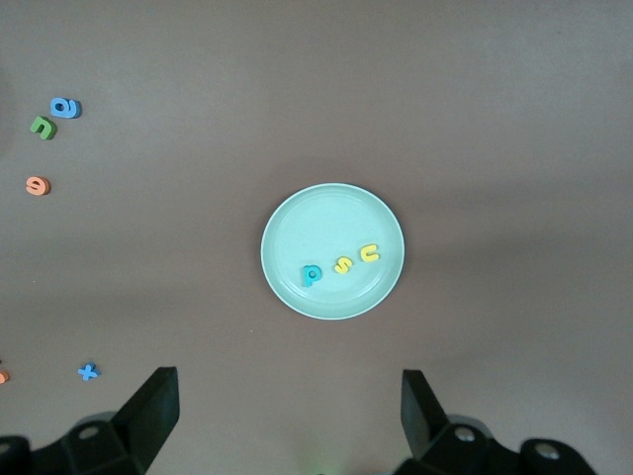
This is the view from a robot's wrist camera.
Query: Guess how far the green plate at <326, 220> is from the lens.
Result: 53.9 centimetres
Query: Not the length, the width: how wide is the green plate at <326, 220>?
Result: 20.0 centimetres
